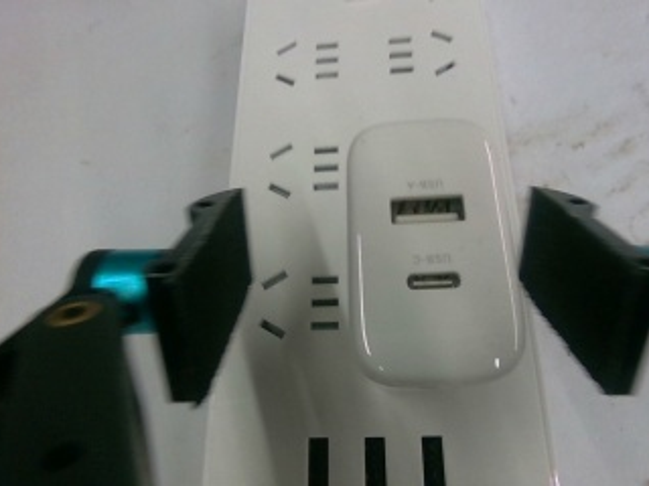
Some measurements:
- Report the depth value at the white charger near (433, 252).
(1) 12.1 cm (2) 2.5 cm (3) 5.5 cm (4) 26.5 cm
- 1
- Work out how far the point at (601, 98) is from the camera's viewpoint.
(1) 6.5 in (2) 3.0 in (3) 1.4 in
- 1
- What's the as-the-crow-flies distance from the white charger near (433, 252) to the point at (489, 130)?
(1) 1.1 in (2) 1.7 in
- 2
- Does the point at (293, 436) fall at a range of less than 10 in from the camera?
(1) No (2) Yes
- 2
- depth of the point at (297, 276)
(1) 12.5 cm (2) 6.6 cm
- 1
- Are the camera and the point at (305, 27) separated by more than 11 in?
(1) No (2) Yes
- 1
